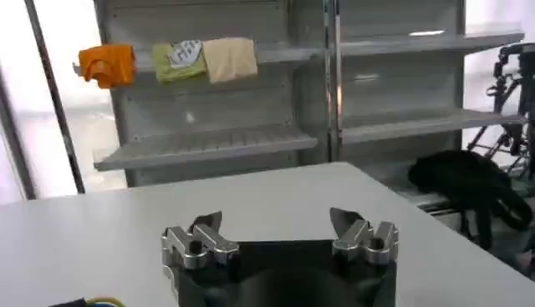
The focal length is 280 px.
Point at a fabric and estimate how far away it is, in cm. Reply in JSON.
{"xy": [229, 52], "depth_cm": 105.4}
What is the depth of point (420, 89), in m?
1.59
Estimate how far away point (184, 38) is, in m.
1.39
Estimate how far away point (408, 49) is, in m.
1.21
